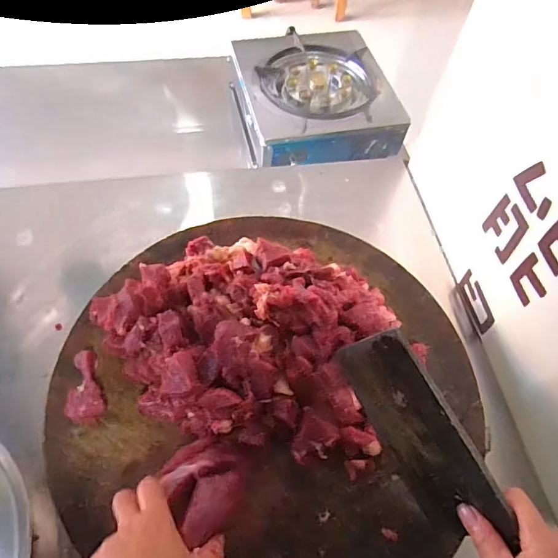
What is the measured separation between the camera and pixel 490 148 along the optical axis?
1.712ft

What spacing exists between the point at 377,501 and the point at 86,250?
0.467 m

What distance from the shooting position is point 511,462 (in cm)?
52.1

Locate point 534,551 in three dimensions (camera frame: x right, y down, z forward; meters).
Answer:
(0.182, 0.194, 0.325)

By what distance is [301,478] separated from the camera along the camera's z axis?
430 mm

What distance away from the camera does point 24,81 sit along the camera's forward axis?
3.388ft

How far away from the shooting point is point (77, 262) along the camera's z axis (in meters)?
0.602

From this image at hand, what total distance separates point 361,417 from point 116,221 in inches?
16.68

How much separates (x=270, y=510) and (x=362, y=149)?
0.702 metres

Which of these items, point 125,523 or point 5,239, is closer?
point 125,523

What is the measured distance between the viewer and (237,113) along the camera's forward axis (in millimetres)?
1050

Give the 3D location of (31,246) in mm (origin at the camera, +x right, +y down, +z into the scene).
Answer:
(-331, -44, 612)

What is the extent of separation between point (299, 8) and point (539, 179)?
8.018ft

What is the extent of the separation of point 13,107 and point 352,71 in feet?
2.436

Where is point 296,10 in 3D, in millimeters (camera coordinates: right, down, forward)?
(95, -1457, 2474)

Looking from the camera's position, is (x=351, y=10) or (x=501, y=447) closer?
(x=501, y=447)

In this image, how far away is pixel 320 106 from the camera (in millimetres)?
908

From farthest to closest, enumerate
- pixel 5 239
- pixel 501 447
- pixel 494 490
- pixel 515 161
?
pixel 5 239
pixel 501 447
pixel 515 161
pixel 494 490

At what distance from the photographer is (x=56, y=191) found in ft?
2.152

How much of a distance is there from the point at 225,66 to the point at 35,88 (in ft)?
1.414

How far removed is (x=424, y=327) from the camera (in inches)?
20.35

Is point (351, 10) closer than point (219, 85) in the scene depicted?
No

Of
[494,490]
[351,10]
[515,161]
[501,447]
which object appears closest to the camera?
[494,490]
